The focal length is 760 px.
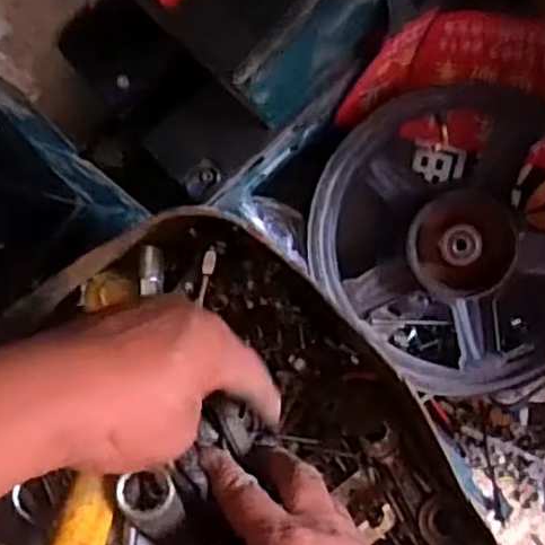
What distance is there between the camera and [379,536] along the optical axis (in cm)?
47.5

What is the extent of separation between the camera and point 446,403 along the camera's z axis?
918 mm

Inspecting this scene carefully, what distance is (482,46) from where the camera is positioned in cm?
64.6

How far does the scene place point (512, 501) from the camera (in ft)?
3.076

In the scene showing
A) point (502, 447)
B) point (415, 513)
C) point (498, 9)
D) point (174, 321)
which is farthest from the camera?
point (502, 447)

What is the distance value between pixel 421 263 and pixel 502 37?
0.660ft

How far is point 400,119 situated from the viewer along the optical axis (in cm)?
64.8

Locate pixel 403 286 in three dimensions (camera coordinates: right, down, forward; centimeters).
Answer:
(12.0, 1.3, 68.0)

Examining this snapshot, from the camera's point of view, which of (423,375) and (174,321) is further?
(423,375)

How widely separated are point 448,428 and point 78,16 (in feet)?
2.034

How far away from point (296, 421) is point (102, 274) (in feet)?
0.501

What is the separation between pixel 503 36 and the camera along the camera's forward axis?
0.638 meters

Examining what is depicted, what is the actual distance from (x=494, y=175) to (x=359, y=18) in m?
0.188

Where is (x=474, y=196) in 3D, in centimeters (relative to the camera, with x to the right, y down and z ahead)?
(17.6, -6.5, 65.0)

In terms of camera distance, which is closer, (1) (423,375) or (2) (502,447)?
(1) (423,375)

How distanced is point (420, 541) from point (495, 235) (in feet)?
0.936

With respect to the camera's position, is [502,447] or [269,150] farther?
[502,447]

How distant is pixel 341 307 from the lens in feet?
2.248

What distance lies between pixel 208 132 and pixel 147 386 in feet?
1.103

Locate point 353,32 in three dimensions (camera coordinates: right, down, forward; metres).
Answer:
(0.060, -0.173, 0.559)

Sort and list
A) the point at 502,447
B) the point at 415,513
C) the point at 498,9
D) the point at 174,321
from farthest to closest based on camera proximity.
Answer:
the point at 502,447
the point at 498,9
the point at 415,513
the point at 174,321

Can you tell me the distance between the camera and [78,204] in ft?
1.572

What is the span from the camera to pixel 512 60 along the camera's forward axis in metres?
0.652
